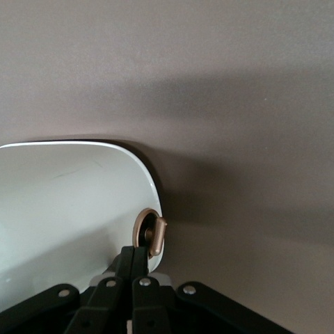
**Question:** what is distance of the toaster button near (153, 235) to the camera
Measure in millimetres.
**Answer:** Depth: 207 millimetres.

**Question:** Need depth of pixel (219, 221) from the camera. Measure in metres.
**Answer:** That's 0.228 metres.

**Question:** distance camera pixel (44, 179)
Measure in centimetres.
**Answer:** The camera is 16.4 centimetres from pixel (44, 179).

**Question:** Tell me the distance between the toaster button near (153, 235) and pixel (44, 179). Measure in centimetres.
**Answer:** Around 9.1 centimetres.

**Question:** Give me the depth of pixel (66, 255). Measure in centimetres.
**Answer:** 14.0 centimetres.

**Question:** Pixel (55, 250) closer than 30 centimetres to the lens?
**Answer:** yes

